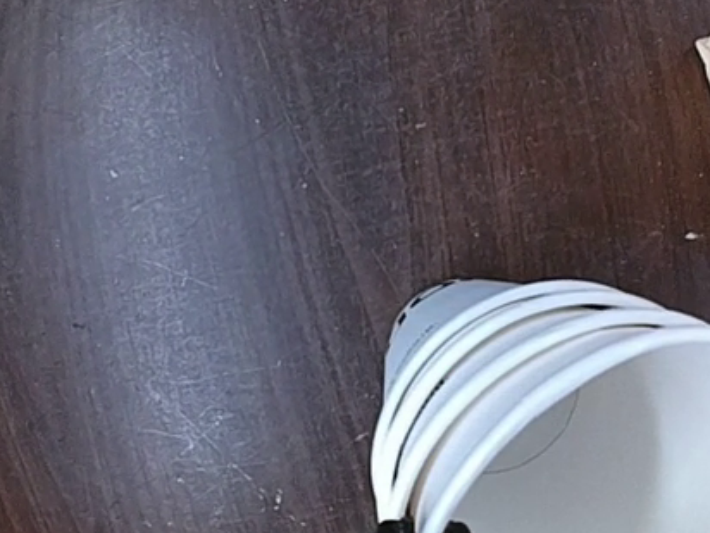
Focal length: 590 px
The camera is separated from the surface at (419, 259) by 247 millimeters.
Between the surface at (459, 261) and the surface at (629, 109), the distance is 102 millimeters.
The depth of the surface at (311, 226) is 251 millimeters.
The surface at (600, 54) is at a depth of 230 millimeters.
The depth of the surface at (629, 109) is 230 millimeters.
